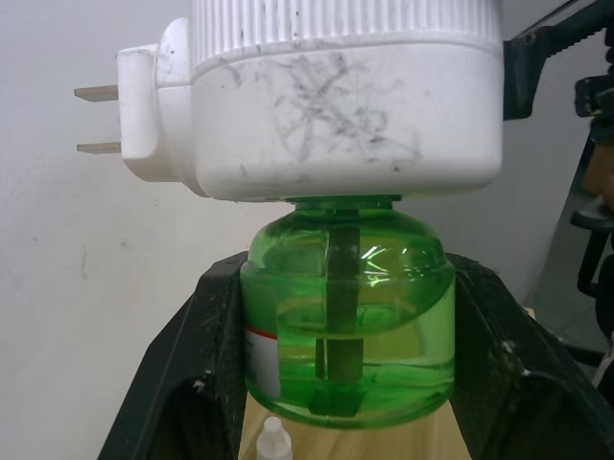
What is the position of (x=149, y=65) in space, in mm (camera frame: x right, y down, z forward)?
(-29, -30, 68)

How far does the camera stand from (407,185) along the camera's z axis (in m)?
0.057

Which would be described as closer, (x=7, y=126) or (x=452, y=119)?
(x=452, y=119)

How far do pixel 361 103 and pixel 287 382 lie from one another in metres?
0.050

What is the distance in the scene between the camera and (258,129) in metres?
0.056

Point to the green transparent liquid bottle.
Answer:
(347, 321)

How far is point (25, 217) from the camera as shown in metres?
0.234

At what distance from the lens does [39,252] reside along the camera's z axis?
0.243 meters

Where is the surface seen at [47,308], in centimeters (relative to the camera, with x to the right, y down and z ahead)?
(-17.4, 5.3, 25.0)

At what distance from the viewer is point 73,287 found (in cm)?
26.6

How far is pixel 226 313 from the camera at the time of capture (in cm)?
6.7

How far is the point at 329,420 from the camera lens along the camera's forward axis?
6.6cm

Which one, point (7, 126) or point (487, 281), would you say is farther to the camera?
point (7, 126)

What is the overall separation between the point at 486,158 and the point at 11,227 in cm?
26.9

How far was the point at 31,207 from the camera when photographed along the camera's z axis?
0.777 feet

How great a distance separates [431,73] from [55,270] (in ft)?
0.916
